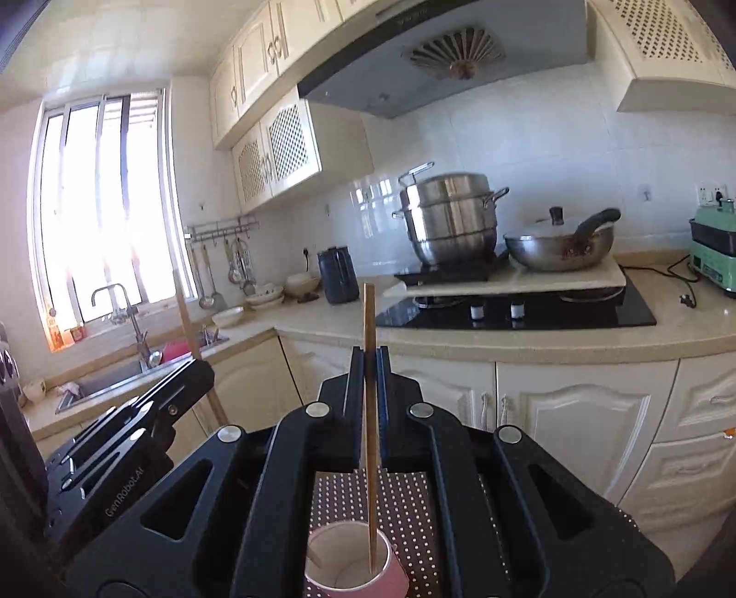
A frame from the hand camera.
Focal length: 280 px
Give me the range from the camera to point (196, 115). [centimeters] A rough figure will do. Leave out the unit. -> 126
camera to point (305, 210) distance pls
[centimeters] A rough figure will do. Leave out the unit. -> 163
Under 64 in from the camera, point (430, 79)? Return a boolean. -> true
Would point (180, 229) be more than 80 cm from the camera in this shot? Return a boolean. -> true
